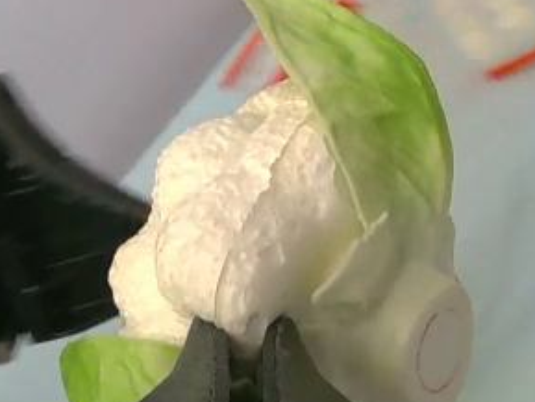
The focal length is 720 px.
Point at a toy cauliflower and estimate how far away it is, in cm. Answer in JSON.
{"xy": [302, 204], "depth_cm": 13.3}
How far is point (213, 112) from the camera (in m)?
0.784
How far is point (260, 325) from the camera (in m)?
0.127
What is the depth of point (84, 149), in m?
0.871
